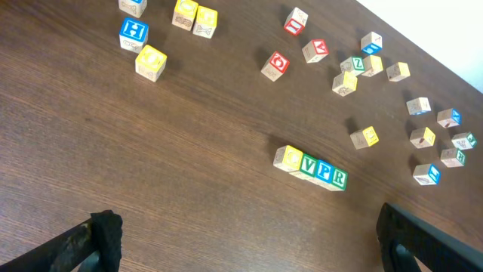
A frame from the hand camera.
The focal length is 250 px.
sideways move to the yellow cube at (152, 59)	Left by 118 mm.
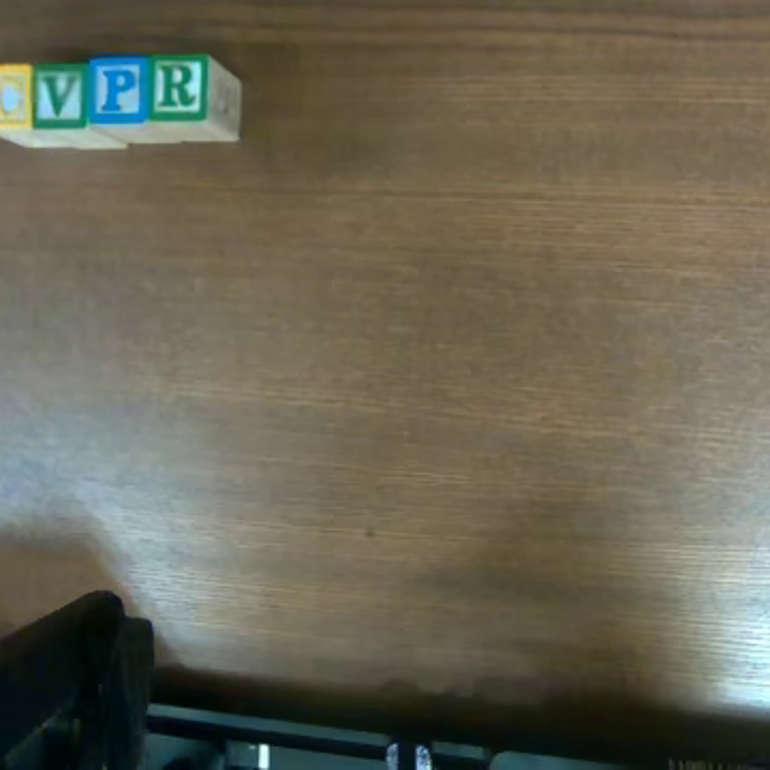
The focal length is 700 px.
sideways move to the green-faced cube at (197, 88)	Left by 127 mm.
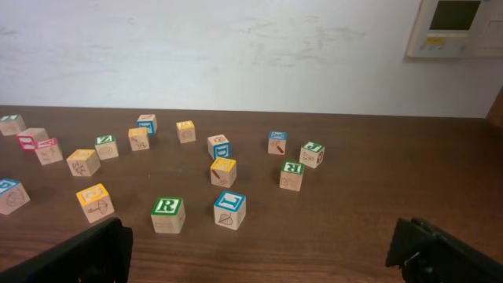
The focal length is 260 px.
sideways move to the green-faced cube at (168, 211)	Left by 95 mm.
